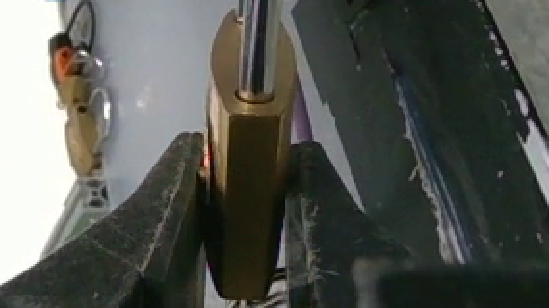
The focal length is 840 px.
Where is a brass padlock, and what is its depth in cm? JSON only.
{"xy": [247, 124], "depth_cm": 11.1}
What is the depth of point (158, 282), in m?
0.082
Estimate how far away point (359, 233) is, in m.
0.096
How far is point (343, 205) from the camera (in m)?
0.105
